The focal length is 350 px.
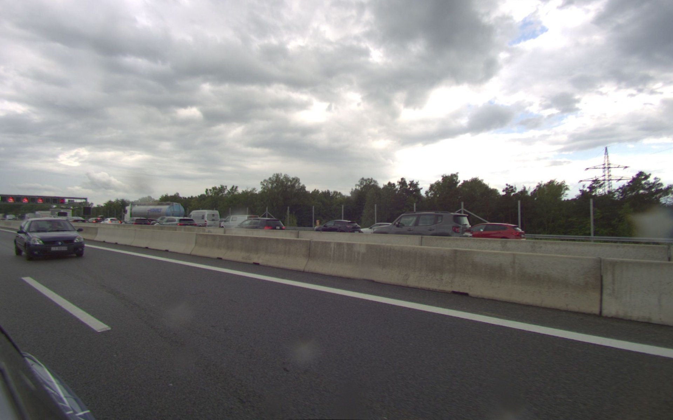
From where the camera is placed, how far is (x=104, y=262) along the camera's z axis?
1128 cm

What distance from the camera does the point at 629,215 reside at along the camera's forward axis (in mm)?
47405

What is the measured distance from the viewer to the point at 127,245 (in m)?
17.0

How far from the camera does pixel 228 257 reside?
1118 centimetres

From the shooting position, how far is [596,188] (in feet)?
179

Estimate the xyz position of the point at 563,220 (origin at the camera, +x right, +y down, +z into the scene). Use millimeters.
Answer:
(37826, 1830, 56954)

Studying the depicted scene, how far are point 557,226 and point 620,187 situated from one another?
33.2 feet

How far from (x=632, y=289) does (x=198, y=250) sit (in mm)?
11778

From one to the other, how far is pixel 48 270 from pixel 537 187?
68677 mm

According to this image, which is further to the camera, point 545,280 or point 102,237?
point 102,237

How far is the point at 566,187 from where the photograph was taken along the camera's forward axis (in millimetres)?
58494

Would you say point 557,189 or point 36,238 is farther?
point 557,189

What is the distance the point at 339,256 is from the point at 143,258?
26.6 feet

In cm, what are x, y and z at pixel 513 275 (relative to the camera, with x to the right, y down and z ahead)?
(301, 107, 579)

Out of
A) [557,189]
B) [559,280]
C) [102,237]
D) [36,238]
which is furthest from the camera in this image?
[557,189]

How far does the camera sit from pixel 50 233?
14347 mm

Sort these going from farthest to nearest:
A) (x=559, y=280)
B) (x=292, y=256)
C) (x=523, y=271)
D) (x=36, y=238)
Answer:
(x=36, y=238) → (x=292, y=256) → (x=523, y=271) → (x=559, y=280)

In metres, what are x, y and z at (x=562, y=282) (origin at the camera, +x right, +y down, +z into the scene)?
(3.52, 1.10, 5.32)

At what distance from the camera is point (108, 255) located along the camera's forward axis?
1334cm

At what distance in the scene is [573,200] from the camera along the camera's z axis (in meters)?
57.6

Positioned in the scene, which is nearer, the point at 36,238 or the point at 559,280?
the point at 559,280

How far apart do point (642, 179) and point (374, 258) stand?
205ft

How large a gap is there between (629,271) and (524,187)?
80.5 meters
